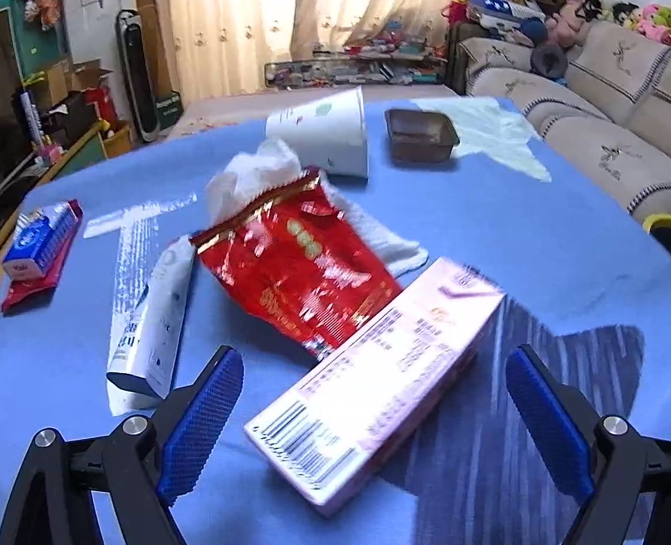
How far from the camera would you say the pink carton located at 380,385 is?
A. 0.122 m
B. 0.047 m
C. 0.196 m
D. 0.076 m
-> A
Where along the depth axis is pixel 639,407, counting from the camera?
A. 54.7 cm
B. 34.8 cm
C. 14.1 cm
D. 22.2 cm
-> C
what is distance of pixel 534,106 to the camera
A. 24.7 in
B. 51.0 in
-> B
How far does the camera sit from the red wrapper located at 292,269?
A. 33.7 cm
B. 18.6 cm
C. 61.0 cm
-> B
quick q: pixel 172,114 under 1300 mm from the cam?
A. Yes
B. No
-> B
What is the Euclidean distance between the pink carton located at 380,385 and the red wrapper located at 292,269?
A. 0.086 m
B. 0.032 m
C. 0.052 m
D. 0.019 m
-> A
